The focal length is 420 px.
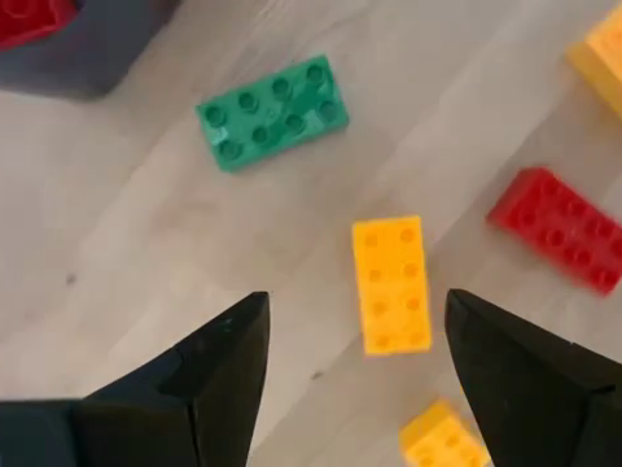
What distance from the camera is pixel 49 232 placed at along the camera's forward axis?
21.3cm

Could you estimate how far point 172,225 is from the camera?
21.2 centimetres

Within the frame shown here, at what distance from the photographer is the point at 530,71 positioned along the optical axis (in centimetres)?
20.0

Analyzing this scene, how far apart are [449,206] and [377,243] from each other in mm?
47

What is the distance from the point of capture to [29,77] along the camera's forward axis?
151mm

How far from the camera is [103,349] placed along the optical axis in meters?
0.22

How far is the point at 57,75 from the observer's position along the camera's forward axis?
16.3 centimetres

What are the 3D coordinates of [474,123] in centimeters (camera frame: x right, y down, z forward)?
(8.0, -5.3, 20.3)

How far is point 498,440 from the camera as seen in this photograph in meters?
0.08

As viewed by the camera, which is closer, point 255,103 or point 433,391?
point 255,103

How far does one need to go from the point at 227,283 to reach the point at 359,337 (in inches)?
2.88

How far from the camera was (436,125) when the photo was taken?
0.668 feet

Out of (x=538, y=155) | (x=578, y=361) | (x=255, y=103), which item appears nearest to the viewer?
(x=578, y=361)

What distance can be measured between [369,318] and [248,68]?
0.13 metres

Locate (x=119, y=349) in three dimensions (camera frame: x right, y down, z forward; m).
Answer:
(-0.099, 0.060, 0.219)

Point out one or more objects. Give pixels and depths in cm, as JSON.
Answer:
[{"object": "green two-by-four brick", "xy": [272, 112], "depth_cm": 18.5}, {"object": "yellow two-by-four studded brick", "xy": [391, 284], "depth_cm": 19.2}, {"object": "red two-by-four brick", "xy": [565, 227], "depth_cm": 18.9}]

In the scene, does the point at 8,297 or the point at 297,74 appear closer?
the point at 297,74

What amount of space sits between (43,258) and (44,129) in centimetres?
6.5
